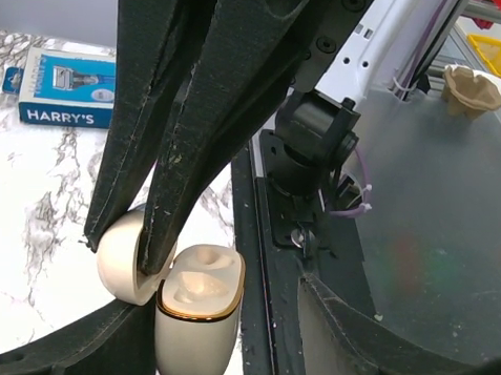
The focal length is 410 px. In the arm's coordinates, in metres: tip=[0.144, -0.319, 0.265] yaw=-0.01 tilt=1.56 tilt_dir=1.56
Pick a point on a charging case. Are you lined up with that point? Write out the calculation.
Charging case: pixel (195, 328)
Spot straight below the gripper: (231, 284)
Offset right in the picture ≈ -0.014 m
Offset up in the picture ≈ -0.032 m
Picture right, in the arm's axes = (cos(yaw), sin(yaw)) = (cos(-0.01), sin(-0.01)) = (1.000, -0.010)
Picture up, in the arm's axes = (-sin(yaw), cos(yaw)) = (0.010, 1.000)
Move = offset right * picture right + offset up * picture up = -0.014 * (1.000, -0.010) + (-0.032) * (0.010, 1.000) = (-0.014, -0.032) m
Goal = tip + move = (0.144, -0.319) + (-0.014, -0.032) = (0.130, -0.351) m
Length of the move = sqrt((-0.014)^2 + (-0.032)^2) = 0.035 m
Lined up (within 0.02 m)? 0.035 >= 0.02, so no
